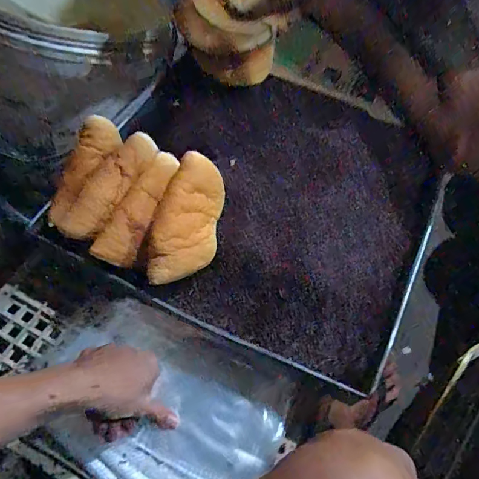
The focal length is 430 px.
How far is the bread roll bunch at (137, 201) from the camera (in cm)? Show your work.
Endpoints: (58, 183), (217, 242)
Real span ≈ 20.8 cm
Span in the image = sqrt((217 - 58)^2 + (242 - 183)^2) = 170 px
Depth = focal length * real span / span in the image = 430 * 20.8 / 170 = 52.6 cm
